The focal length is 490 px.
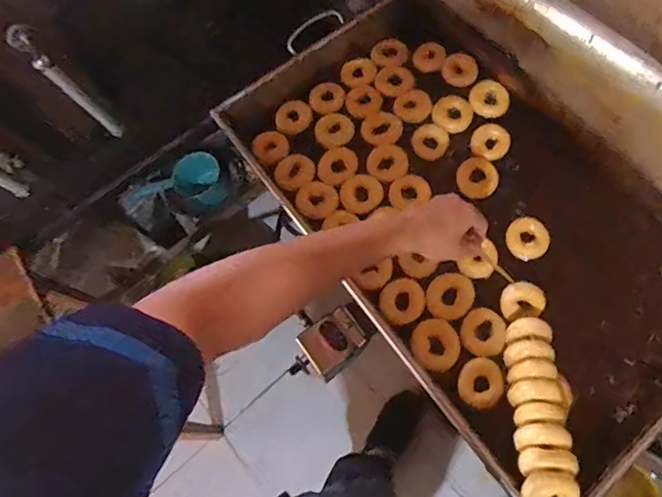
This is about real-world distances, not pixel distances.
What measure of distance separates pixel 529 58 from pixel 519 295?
0.434 meters

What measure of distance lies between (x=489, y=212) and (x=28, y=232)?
988mm

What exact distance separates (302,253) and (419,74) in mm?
589

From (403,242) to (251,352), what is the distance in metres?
1.121

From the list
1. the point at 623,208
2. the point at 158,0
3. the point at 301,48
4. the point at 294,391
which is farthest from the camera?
the point at 294,391

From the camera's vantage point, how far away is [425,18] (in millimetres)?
943

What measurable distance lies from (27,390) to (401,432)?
1394mm

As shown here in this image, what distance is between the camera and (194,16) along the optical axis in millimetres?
1137

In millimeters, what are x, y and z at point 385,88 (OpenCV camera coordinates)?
(112, -318, 940)

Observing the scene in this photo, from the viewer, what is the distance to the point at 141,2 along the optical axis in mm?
1022

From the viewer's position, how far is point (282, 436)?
1.625 meters

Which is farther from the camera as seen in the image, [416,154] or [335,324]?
[335,324]

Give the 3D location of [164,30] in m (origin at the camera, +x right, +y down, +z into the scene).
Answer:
(-0.348, -0.480, 1.120)

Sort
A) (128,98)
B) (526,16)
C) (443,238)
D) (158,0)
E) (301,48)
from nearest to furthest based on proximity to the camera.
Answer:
(443,238) < (526,16) < (301,48) < (158,0) < (128,98)

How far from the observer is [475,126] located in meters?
0.871

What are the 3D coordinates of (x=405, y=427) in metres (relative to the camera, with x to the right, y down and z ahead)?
(0.246, 0.544, 1.559)

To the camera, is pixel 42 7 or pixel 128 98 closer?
pixel 42 7

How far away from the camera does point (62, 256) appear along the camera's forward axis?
1.541 metres

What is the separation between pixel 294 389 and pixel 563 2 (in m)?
1.316

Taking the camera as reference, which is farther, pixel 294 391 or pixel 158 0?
pixel 294 391

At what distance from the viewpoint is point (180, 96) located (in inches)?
48.35

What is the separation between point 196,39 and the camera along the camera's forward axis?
1.188 meters

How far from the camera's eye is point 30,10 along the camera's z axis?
87.1 cm
